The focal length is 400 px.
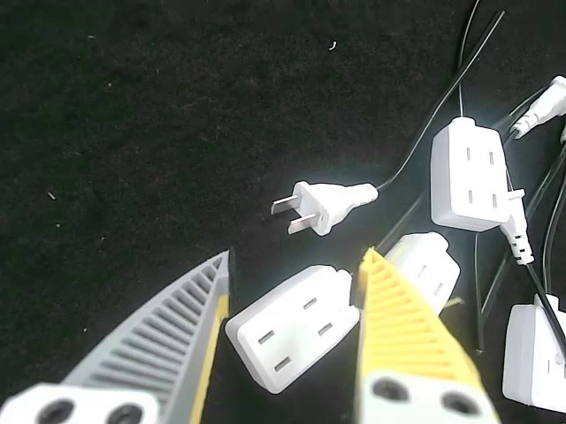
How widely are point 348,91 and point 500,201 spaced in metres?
0.08

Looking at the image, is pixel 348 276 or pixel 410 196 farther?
pixel 410 196

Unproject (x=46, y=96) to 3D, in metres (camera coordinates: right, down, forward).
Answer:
(-0.080, -0.039, 0.144)

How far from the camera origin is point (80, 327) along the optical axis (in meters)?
0.14

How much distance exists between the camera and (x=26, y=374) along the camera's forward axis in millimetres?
134

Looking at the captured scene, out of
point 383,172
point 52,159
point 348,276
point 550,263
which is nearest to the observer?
point 52,159

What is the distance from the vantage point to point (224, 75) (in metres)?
0.17

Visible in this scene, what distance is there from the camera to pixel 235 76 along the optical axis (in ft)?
0.55

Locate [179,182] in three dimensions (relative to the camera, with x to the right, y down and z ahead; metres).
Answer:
(-0.036, -0.009, 0.156)

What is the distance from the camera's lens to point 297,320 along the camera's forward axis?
14.7 centimetres

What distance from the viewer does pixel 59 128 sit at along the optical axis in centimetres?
14.4

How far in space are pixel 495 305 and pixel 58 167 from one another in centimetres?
20.8

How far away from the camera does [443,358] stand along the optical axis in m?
0.09

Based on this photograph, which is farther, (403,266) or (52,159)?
(403,266)

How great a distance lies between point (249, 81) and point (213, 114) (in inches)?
0.85

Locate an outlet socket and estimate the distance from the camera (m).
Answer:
[291,329], 0.146 m

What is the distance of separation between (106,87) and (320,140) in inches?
3.49

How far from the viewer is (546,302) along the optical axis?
194mm
